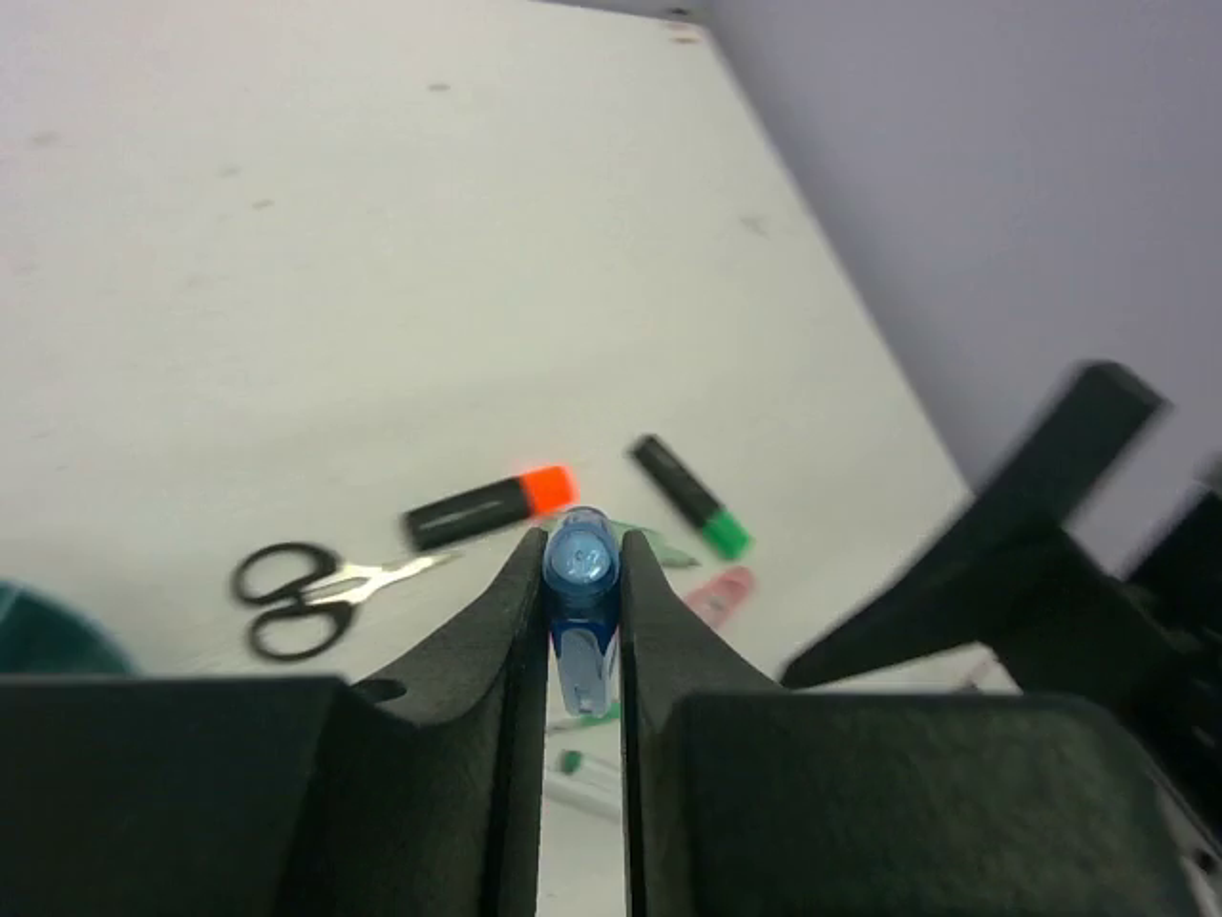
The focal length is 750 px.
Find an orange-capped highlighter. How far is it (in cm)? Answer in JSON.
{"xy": [489, 507], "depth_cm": 43.1}
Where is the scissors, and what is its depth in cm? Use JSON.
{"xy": [333, 591], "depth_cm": 37.9}
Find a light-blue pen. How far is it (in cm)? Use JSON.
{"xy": [583, 553], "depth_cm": 12.2}
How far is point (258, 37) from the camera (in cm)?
49.8
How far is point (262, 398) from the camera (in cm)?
40.3
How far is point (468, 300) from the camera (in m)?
0.501
